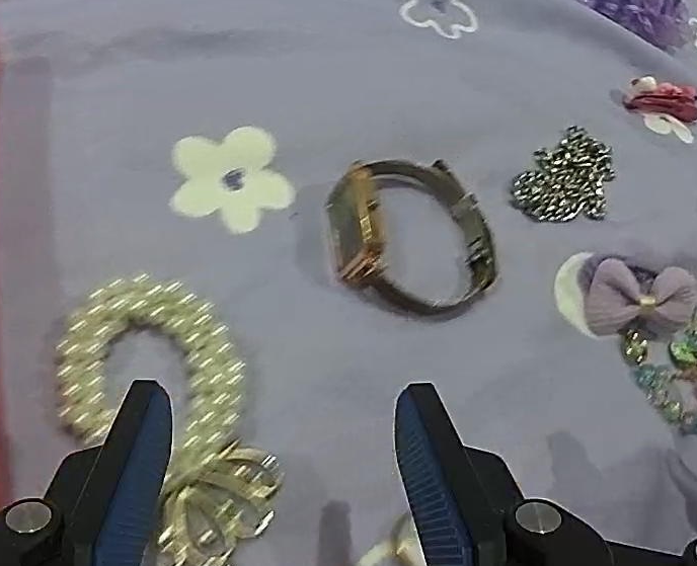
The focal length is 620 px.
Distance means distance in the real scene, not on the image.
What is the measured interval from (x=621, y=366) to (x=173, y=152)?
0.188 metres

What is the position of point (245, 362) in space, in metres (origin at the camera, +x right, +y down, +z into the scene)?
(-0.031, 0.025, 0.188)

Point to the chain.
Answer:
[565,183]

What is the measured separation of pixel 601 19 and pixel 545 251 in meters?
0.163

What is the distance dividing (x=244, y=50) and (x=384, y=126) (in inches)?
2.51

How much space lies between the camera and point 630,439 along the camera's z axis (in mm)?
215

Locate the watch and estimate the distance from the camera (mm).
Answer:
(413, 234), 227 mm

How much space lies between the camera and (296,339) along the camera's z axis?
19.7cm

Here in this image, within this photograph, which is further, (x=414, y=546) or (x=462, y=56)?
(x=462, y=56)

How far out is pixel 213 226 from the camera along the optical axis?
20.5 cm

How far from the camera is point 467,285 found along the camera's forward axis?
0.739ft

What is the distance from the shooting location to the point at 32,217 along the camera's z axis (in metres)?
0.187

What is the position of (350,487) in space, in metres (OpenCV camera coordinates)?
(0.001, 0.061, 0.180)

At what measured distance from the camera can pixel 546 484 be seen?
0.198 metres

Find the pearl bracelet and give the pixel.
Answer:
[150,355]

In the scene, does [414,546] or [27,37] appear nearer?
[414,546]

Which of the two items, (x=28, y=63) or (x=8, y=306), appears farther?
(x=28, y=63)

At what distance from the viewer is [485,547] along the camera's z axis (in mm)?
77

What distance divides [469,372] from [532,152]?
0.110 meters

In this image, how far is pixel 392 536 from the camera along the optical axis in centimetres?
17.6
